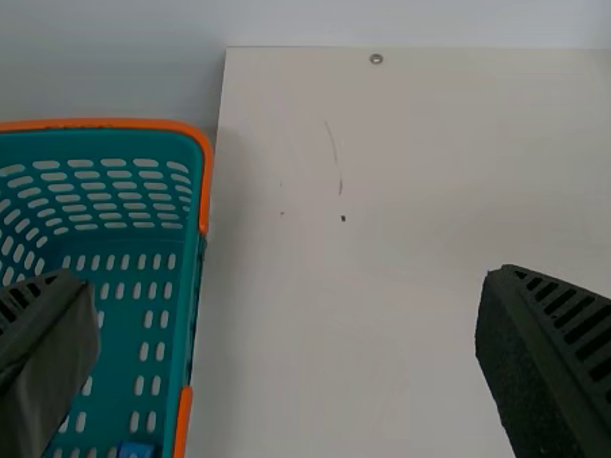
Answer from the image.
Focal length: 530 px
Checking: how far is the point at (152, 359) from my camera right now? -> 0.583 meters
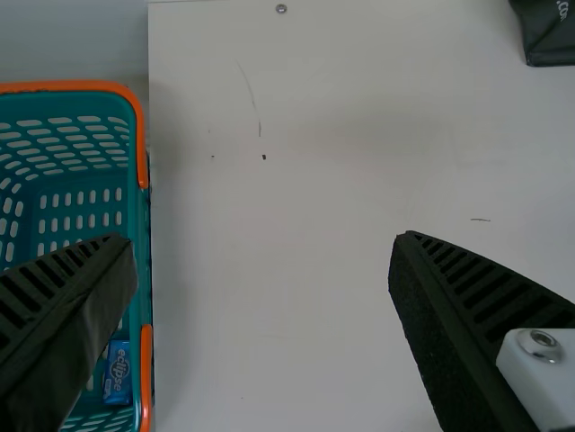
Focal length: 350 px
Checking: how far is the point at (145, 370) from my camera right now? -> 0.278 meters
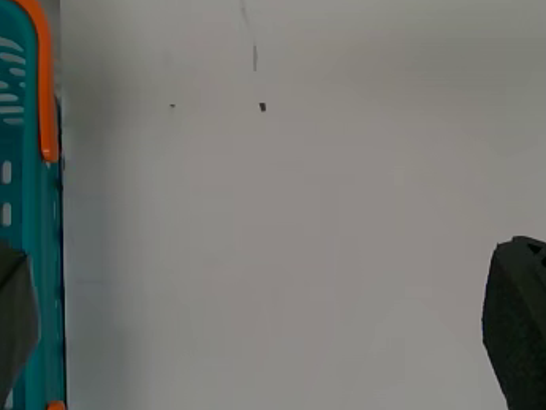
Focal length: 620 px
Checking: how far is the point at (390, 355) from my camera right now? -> 0.362 meters
